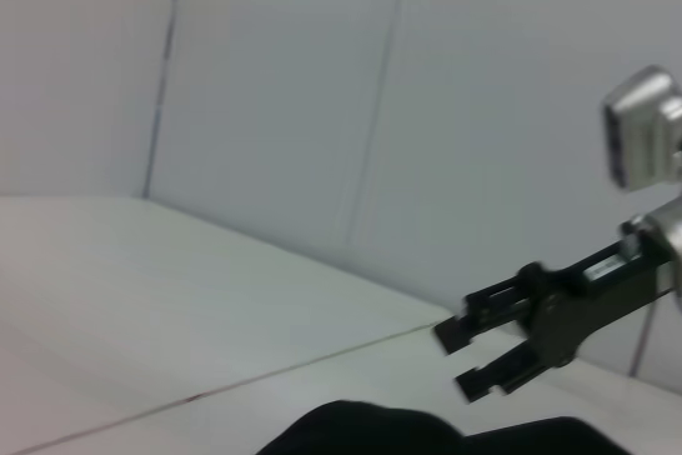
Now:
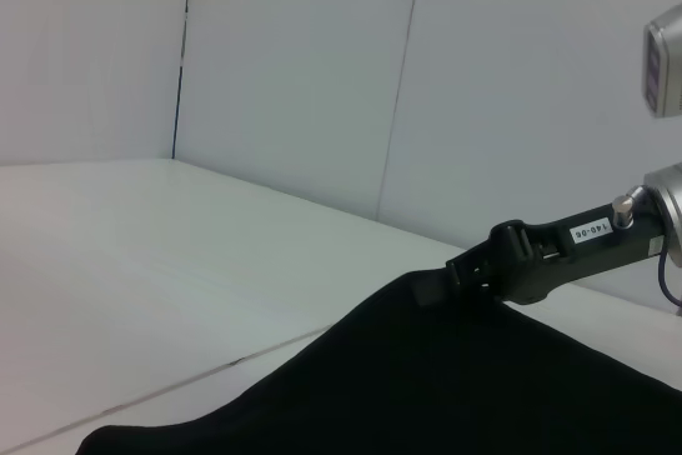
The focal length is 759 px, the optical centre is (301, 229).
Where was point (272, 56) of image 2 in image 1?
[249, 105]
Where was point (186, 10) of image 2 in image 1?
[167, 56]
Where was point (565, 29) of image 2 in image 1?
[528, 94]
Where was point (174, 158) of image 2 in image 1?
[147, 197]
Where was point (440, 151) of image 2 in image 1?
[406, 205]
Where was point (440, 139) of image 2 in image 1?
[407, 193]
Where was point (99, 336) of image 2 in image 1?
[59, 367]
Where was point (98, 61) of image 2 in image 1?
[76, 100]
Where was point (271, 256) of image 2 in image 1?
[237, 298]
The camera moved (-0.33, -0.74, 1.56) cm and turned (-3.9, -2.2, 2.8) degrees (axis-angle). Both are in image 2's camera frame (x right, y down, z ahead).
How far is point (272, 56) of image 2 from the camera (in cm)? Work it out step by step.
Match in image 1: (249, 105)
Lens distortion: small
With the camera's turn undone = (249, 105) rotated by (3.9, 2.2, -2.8) degrees = (270, 54)
Parallax in x = 270 - 272 = -2 px, too small to triangulate
Depth ≈ 106.8 cm
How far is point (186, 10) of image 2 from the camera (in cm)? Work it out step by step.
Match in image 1: (167, 56)
Lens distortion: small
With the camera's turn undone = (167, 56) rotated by (3.9, 2.2, -2.8) degrees = (185, 8)
Parallax in y = 8 - 10 = -2 px, too small to triangulate
Depth ≈ 114.2 cm
